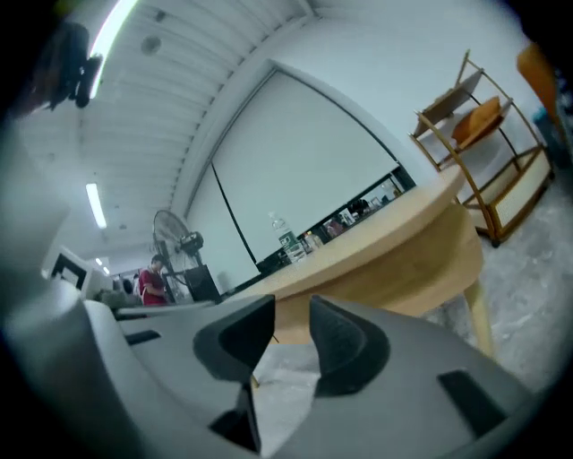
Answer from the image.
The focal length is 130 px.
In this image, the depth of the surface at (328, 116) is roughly 1.009m.
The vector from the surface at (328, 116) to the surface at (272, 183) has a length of 0.853m.
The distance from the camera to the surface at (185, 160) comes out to 2.044m.
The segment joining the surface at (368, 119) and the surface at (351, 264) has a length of 1.157m.
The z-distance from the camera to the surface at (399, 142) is 0.632m.
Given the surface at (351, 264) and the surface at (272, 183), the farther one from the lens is the surface at (272, 183).
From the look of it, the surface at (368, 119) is 0.750m from the camera.
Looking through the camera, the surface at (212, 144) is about 1.870m away.
